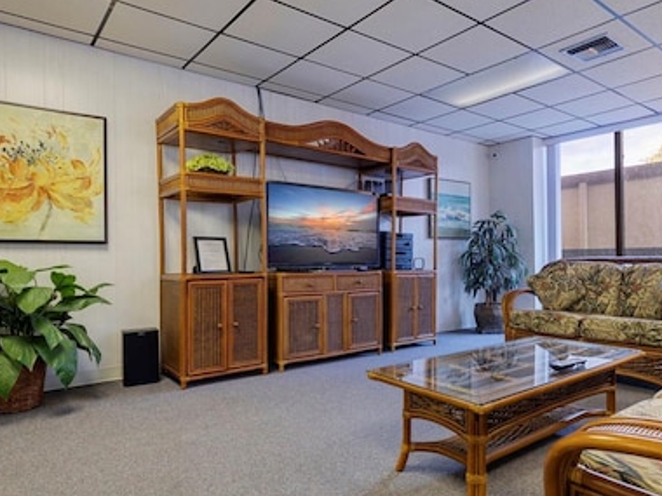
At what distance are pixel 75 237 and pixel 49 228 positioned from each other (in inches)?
6.5

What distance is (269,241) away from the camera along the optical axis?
4075 mm

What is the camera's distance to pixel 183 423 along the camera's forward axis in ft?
8.99

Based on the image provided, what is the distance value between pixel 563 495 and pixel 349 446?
1450 mm

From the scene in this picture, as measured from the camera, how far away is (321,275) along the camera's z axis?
4178 mm

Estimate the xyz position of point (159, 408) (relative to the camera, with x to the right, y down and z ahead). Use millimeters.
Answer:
(-1060, 1027, 3056)

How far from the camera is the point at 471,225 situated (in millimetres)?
6032

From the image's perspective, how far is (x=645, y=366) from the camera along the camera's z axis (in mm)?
2817

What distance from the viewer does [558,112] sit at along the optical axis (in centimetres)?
472

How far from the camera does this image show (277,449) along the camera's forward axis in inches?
90.2

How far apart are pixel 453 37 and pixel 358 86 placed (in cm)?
123

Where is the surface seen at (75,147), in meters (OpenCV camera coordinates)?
(-1.85, -0.74, 3.73)

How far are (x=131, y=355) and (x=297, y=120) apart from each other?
2.62m

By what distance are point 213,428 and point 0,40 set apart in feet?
9.93

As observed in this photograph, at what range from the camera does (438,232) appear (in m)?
5.75

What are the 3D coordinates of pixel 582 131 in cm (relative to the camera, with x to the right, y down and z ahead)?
(317, -146, 536)

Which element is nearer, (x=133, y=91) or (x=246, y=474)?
(x=246, y=474)

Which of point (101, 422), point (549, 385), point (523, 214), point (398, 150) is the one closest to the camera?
point (549, 385)

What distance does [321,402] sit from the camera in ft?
9.84

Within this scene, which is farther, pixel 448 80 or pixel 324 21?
pixel 448 80

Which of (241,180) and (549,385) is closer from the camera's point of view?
(549,385)

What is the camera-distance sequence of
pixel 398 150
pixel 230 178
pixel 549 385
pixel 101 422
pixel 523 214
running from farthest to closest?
pixel 523 214
pixel 398 150
pixel 230 178
pixel 101 422
pixel 549 385

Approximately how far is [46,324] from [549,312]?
357cm
